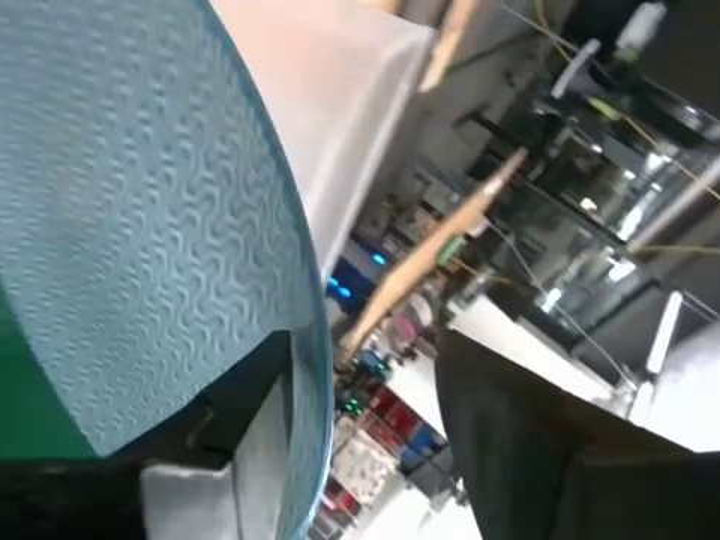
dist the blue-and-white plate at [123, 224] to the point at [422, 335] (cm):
344.1
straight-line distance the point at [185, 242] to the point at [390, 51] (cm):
10.7
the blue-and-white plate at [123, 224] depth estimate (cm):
12.2
